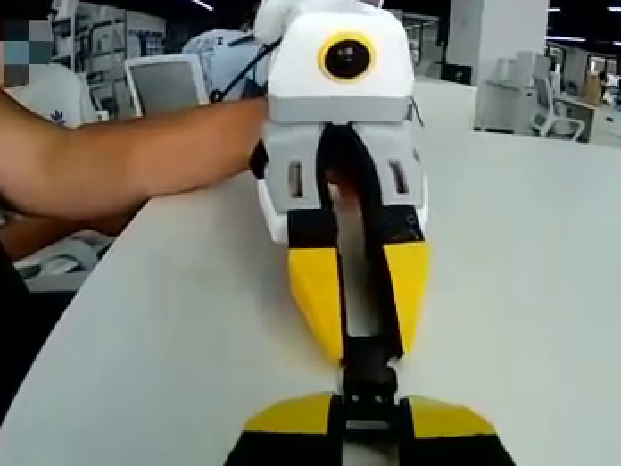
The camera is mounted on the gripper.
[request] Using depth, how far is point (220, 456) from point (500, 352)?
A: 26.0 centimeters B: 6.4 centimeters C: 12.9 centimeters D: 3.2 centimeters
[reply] C
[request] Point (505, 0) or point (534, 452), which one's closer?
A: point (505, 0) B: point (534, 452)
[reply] B
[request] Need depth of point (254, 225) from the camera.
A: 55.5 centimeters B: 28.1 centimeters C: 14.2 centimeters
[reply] B
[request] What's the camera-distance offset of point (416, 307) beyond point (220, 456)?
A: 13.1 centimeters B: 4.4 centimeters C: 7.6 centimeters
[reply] B
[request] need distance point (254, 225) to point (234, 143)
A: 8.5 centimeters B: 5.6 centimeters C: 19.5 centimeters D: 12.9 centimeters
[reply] A
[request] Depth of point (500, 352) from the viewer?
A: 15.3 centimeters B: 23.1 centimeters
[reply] A
